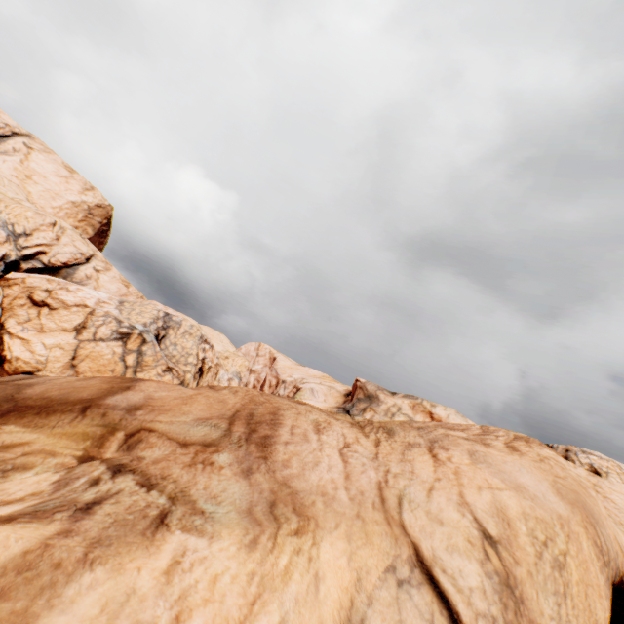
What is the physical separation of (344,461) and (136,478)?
3470 millimetres

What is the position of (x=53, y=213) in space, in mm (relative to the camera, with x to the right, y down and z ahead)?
(-42210, -16137, 50875)

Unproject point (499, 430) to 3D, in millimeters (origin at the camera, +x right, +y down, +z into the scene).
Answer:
(5325, 3361, 8852)

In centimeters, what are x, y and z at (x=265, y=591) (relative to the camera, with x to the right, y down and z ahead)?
(-40, 241, 270)

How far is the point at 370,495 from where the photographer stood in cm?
499

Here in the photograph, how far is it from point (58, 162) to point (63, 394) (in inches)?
2768

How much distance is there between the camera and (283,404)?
758 cm

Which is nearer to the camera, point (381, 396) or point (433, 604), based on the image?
point (433, 604)

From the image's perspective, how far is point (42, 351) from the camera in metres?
26.0

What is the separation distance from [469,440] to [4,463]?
8985 mm

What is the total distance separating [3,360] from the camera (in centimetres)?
2470

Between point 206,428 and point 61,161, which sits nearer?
point 206,428

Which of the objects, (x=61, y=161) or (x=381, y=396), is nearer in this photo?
(x=381, y=396)

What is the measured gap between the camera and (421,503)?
544 cm

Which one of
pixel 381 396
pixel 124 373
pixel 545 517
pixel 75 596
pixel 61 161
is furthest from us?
pixel 61 161

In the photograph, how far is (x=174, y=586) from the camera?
2355mm

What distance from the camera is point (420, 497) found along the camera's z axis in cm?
558

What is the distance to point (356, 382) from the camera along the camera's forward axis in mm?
40031

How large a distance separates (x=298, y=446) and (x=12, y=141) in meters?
74.2

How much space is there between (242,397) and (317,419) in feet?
6.09

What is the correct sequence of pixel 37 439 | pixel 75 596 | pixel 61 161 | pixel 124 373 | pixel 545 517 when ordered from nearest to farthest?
pixel 75 596, pixel 37 439, pixel 545 517, pixel 124 373, pixel 61 161

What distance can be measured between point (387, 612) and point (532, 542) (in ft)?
10.5

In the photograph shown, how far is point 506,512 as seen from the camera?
5.47 m
